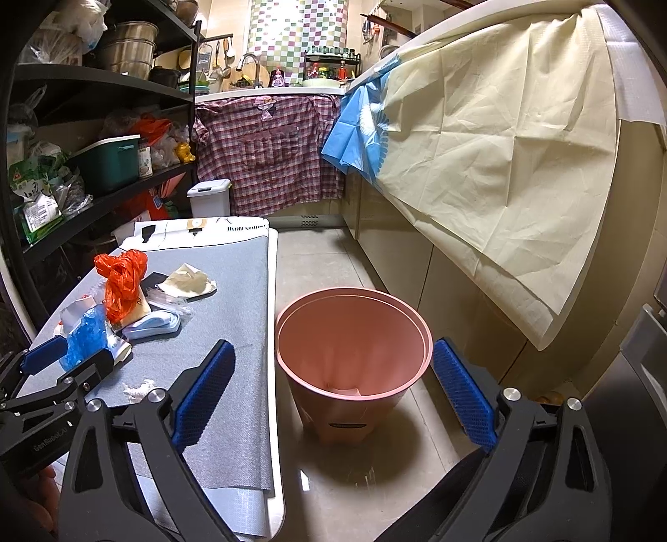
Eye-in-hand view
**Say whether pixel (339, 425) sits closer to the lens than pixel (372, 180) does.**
Yep

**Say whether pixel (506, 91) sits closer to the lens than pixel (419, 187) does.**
Yep

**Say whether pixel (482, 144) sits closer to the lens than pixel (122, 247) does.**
Yep

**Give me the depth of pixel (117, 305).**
0.257 metres

